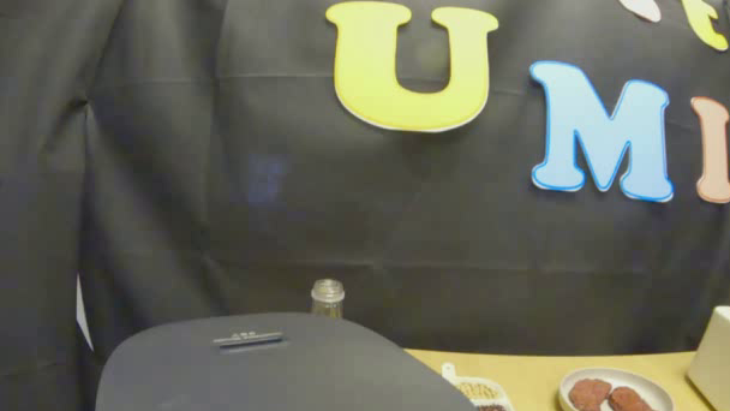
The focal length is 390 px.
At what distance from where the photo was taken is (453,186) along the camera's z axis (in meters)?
0.715

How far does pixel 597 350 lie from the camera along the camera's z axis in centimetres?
71.9

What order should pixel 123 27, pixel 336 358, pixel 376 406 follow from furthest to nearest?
1. pixel 123 27
2. pixel 336 358
3. pixel 376 406

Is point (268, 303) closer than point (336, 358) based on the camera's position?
No

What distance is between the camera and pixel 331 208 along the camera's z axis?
0.716 m

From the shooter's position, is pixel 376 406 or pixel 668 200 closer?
pixel 376 406

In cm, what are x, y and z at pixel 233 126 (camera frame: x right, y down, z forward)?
(-25.3, -17.9, 70.5)

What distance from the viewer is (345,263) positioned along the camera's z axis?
0.723 metres

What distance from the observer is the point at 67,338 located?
0.590 meters

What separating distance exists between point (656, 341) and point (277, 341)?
3.202ft

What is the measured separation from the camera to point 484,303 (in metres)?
0.724

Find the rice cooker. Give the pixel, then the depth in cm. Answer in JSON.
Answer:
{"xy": [285, 410], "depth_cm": 17.2}

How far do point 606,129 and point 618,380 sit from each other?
1.861ft

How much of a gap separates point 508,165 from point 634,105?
1.240 ft

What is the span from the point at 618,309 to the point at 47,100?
1.343m

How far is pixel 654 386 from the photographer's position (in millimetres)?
426

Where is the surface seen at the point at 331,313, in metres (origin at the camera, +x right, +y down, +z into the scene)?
(-0.040, 0.150, 0.453)

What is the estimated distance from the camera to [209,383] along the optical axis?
18.3cm
